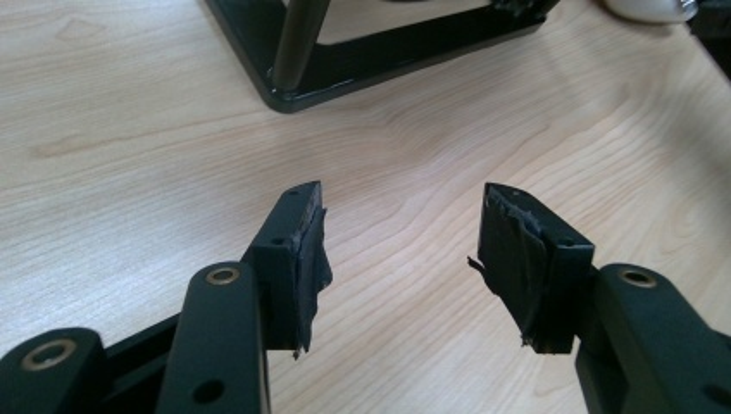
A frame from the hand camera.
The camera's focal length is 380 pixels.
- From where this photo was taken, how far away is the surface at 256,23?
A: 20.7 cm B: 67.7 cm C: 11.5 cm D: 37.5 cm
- A
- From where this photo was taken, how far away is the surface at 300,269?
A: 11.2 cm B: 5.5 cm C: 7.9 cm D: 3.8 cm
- C
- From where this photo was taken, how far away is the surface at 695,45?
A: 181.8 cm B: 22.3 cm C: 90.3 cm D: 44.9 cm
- D
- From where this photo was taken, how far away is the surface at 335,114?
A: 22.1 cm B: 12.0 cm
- A
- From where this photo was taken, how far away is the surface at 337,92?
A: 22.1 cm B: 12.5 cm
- A
